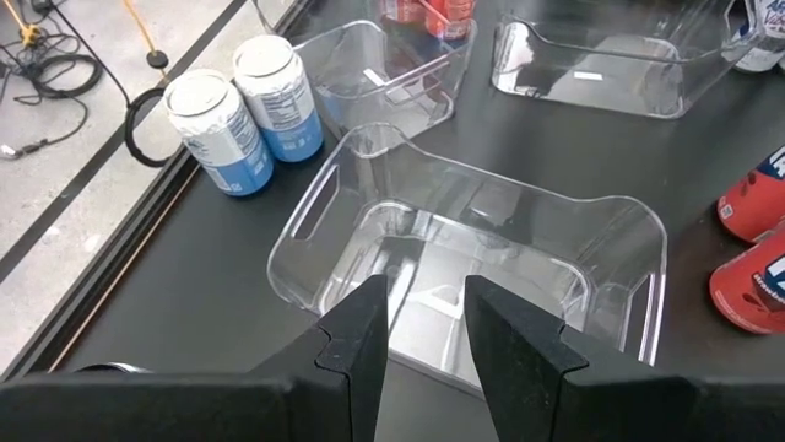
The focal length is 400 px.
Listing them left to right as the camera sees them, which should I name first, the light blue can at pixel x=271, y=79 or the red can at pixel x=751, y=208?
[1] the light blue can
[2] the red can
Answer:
1
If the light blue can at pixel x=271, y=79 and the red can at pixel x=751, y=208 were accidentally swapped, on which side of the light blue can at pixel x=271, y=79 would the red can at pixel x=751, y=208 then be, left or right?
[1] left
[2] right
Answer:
1
